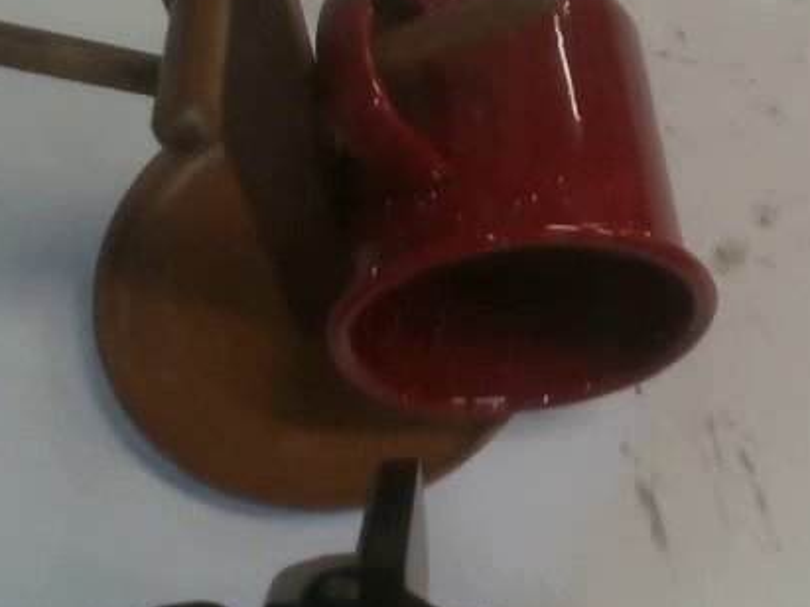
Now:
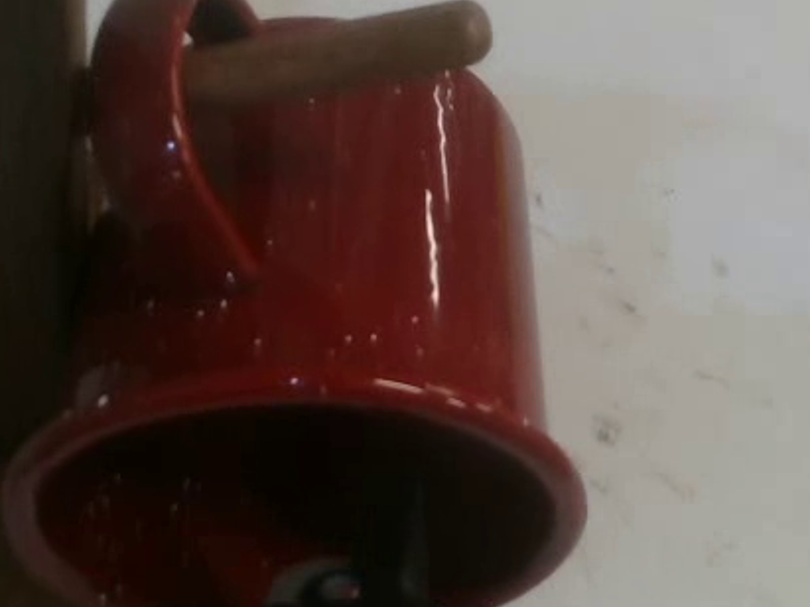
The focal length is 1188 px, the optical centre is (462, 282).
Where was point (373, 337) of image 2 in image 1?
[534, 198]
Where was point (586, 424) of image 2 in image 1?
[746, 214]
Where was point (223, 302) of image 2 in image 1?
[433, 193]
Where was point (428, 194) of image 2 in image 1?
[558, 92]
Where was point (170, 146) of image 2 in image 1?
[376, 101]
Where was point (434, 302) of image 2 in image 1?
[573, 164]
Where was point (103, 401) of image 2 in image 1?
[374, 270]
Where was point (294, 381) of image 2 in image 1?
[490, 237]
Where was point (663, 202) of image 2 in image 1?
[793, 9]
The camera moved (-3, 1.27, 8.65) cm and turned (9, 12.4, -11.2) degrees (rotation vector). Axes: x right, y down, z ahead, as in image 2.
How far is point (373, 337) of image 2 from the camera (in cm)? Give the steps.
In image 1: (534, 198)
Lens distortion: small
Without the rotation = (534, 198) rotated by (-9, -12.4, 11.2) degrees = (273, 375)
Shift in x = 273 - 373 = -100 px
Pixels from centre = 273 - 462 = -189 px
Depth = (focal length * move right - pixels from centre * move ahead) / shift = (1188 * (-3) - (-189) * 8.65) / (-100) = (-3564 - (-1634.85)) / (-100) = -1929.15 / (-100) = 19.3 cm
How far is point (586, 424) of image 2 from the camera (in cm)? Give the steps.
In image 1: (746, 214)
Lens distortion: small
Without the rotation = (746, 214) rotated by (-9, -12.4, 11.2) degrees = (475, 430)
Shift in x = 475 - 586 = -111 px
Pixels from centre = 475 - 462 = 13 px
Depth = (focal length * move right - pixels from centre * move ahead) / shift = (1188 * (-3) - 13 * 8.65) / (-111) = (-3564 - 112.45) / (-111) = -3676.45 / (-111) = 33.1 cm
